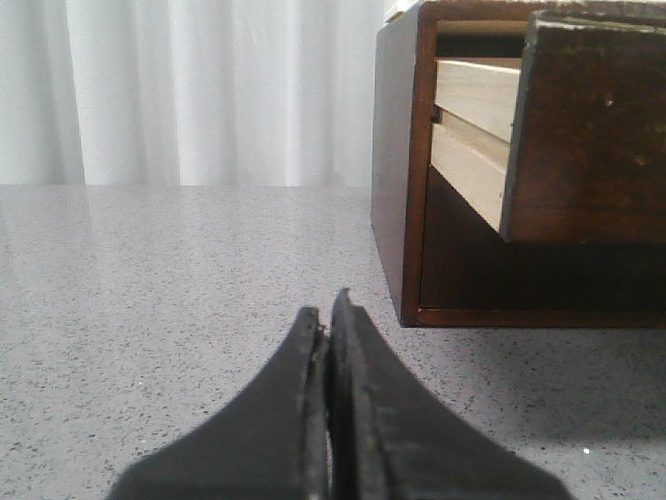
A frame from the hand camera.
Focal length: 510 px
Tell me the distance between the camera and the spot at (347, 40). (Unit: mm)
710 mm
What's the distance to the spot at (577, 122) from the camera position (mm)?
177 mm
Measure the straight-line distance from the spot at (617, 222) to the spot at (347, 40). (Unit: mm)
587 mm
distance camera the spot at (415, 469)
(Unit: mm)
59 mm
So how far away from us is the spot at (617, 222) in this picture (mm)?
189 mm
